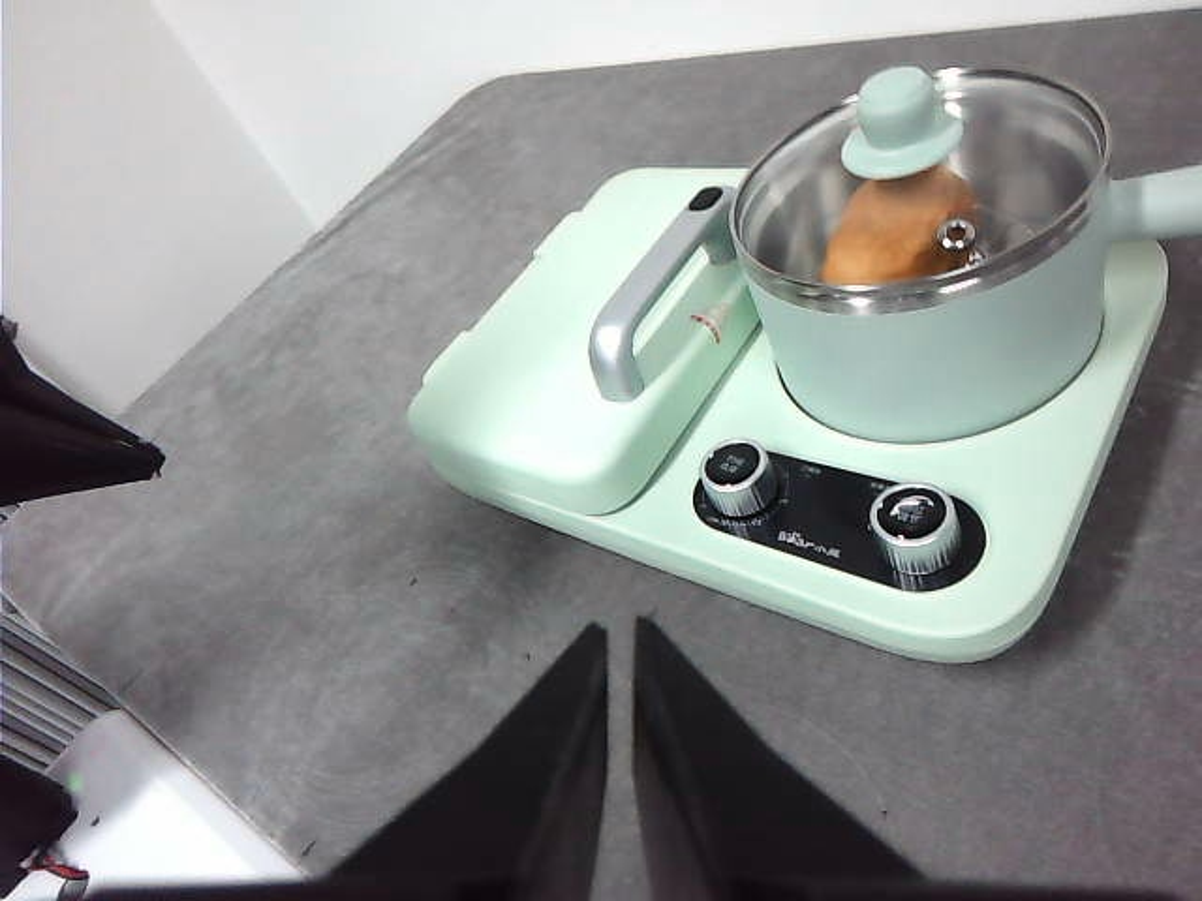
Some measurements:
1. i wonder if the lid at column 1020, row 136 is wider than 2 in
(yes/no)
Yes
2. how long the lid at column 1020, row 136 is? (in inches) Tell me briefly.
5.9 in or so.
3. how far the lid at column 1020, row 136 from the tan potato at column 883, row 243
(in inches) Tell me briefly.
3.0 in or so.
